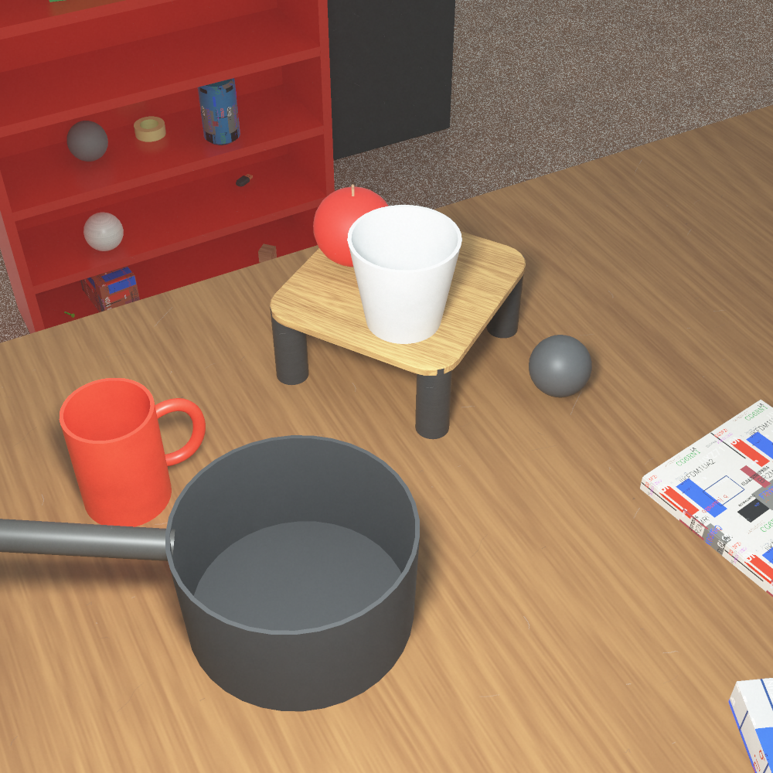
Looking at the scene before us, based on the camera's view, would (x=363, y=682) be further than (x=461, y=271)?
No

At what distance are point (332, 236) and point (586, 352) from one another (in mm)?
237

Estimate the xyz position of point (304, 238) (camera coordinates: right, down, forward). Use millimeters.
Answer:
(-164, -295, 2200)

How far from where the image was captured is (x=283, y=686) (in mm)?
722

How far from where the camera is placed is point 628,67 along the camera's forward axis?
108.14 inches

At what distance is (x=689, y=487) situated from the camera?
0.871m

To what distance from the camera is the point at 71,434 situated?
79.9 centimetres

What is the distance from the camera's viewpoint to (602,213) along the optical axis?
1166mm

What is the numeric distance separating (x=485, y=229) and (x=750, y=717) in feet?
1.934

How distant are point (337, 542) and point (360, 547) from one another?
0.019 metres

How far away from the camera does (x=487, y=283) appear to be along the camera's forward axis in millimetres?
951

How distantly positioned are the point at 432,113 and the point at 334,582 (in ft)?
6.026

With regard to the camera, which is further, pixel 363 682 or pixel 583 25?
pixel 583 25

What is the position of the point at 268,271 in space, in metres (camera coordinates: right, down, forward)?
(-0.117, -0.114, 1.094)

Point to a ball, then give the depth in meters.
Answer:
(560, 366), 0.927 meters

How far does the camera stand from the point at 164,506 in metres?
0.872

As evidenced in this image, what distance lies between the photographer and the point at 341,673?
72.3 centimetres

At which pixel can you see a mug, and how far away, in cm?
(130, 461), 81.3 cm

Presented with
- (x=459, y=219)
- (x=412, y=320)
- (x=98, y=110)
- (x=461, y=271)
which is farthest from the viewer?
(x=98, y=110)
